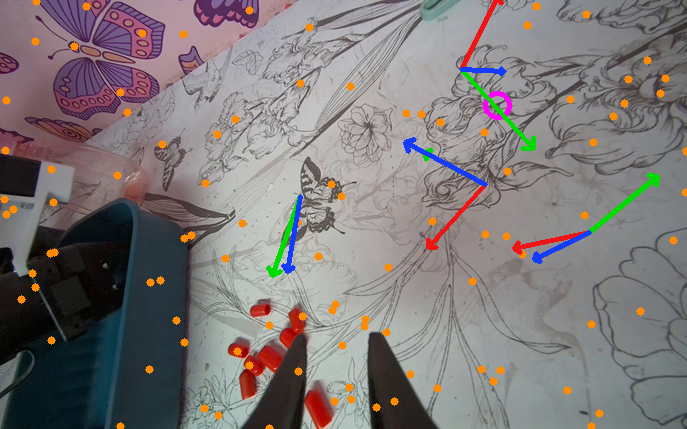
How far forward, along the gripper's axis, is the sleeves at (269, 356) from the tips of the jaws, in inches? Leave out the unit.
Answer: 2.6
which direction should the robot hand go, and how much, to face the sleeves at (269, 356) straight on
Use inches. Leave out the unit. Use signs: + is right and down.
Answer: [-2.2, +4.0]
